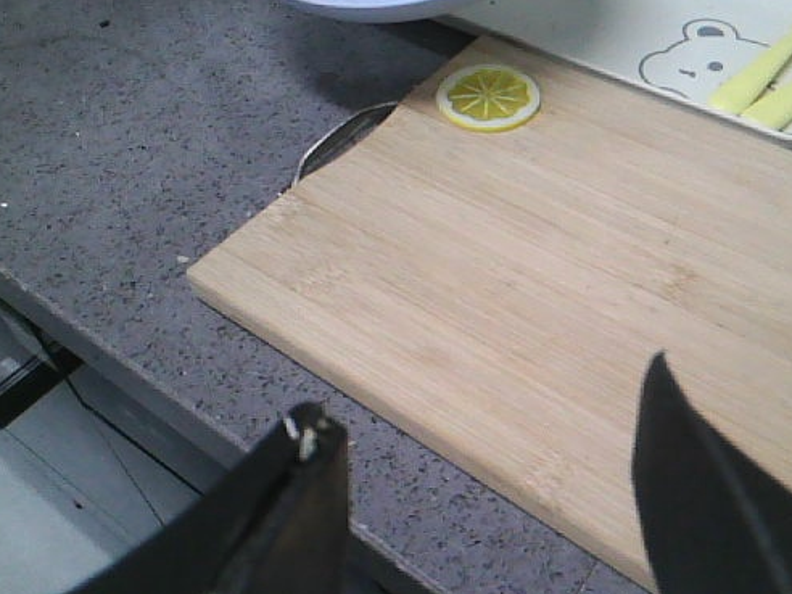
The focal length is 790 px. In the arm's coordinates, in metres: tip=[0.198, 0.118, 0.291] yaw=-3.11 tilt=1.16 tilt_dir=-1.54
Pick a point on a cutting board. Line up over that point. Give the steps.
Cutting board: at (636, 272)
Where the gripper would land: below the picture
Offset right in the picture ≈ 0.069 m
Offset up in the picture ≈ 0.183 m
Picture right, in the arm's axes = (cos(yaw), sin(yaw)) = (cos(-3.11), sin(-3.11)) = (-1.000, -0.032)
Picture up, in the arm's axes = (-sin(yaw), cos(yaw)) = (0.032, -1.000)
Move = offset right * picture right + offset up * picture up = 0.069 * (-1.000, -0.032) + 0.183 * (0.032, -1.000) = (-0.063, -0.185) m
Target = tip + move = (0.198, 0.118) + (-0.063, -0.185) = (0.135, -0.067) m
Distance to move = sqrt((-0.063)^2 + (-0.185)^2) = 0.195 m
Lined up already (within 0.02 m)? 0.195 >= 0.02, so no
